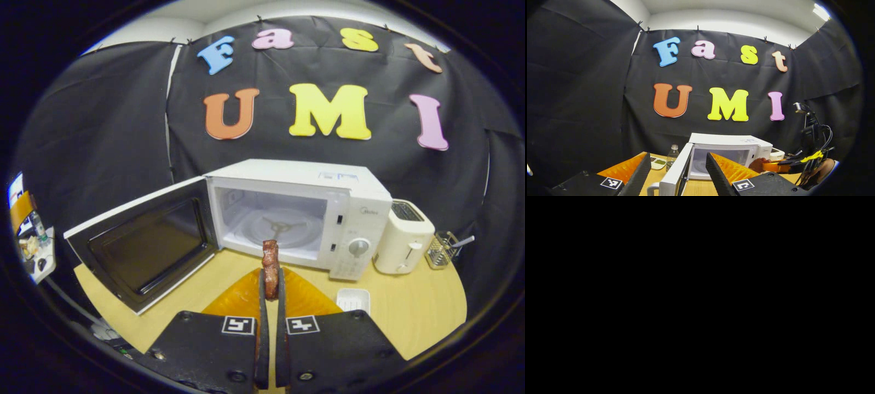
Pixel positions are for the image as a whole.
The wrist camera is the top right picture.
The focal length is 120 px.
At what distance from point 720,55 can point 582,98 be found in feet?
3.774

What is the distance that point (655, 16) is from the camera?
1.578 m

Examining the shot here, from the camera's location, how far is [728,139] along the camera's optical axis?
0.579 metres

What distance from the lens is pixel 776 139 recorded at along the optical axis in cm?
85.4

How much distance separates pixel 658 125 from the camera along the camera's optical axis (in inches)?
33.66

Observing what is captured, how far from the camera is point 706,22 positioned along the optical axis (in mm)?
1510

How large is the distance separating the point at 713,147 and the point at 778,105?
0.818 m

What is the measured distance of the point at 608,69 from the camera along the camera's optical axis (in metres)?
0.665

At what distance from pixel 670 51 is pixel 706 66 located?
0.359m

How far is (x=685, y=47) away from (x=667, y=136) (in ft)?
2.916

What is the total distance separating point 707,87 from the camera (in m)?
0.979

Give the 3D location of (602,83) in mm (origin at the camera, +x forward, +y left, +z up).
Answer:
(631, 665, 122)

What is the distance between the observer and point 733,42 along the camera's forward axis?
109.1 centimetres

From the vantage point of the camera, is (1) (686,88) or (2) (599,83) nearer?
(2) (599,83)

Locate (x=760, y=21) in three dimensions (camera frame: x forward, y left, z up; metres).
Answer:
(1.378, -0.998, 1.354)

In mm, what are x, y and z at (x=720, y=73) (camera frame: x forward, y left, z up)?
(1013, -171, 233)

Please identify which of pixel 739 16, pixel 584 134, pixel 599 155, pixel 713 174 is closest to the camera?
pixel 713 174

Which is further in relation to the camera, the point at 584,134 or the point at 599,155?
the point at 599,155

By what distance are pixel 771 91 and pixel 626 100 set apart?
124.3cm

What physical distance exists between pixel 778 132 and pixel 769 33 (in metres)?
1.397

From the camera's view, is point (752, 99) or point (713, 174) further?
point (752, 99)

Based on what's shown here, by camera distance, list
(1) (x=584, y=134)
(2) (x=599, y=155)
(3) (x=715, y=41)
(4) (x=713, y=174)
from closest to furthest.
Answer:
1. (4) (x=713, y=174)
2. (1) (x=584, y=134)
3. (2) (x=599, y=155)
4. (3) (x=715, y=41)

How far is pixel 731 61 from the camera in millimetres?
1045
